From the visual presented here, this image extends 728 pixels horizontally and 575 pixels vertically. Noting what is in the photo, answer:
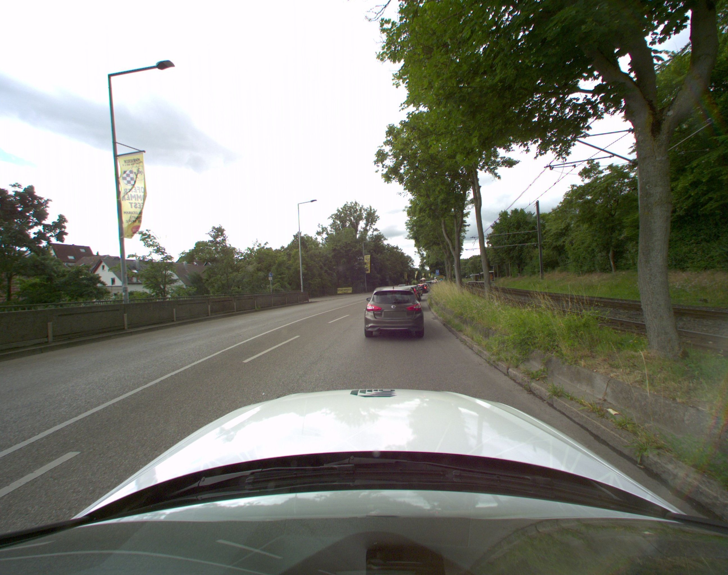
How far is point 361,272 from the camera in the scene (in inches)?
2109

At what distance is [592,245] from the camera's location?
25637 mm

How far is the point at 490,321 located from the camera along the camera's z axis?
22.3 feet

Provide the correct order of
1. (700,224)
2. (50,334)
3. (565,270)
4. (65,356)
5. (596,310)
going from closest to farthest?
(596,310) → (65,356) → (50,334) → (700,224) → (565,270)

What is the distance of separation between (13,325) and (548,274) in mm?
46357

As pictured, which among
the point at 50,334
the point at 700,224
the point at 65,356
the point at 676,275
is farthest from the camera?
the point at 676,275

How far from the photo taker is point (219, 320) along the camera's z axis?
13094 mm

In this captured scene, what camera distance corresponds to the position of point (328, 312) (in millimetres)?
16297

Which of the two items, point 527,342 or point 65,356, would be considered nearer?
point 527,342

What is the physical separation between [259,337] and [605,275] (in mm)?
28856

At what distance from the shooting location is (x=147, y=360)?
5.84m

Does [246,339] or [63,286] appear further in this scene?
[63,286]

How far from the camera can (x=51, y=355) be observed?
6.54 m

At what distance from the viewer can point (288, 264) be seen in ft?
132

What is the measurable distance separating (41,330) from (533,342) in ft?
38.5

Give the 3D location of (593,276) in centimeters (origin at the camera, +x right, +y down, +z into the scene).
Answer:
(2147, -90, 2611)

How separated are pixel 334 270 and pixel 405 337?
45.0 meters

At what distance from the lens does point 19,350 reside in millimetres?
6376

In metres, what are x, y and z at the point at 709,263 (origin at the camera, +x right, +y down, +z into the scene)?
(19.91, -1.30, 15.92)

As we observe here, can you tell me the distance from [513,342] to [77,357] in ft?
31.4

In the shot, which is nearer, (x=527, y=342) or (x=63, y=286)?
(x=527, y=342)

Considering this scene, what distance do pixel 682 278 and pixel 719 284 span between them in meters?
3.04

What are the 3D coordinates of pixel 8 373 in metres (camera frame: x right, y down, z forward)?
(-6.76, 1.63, 5.10)
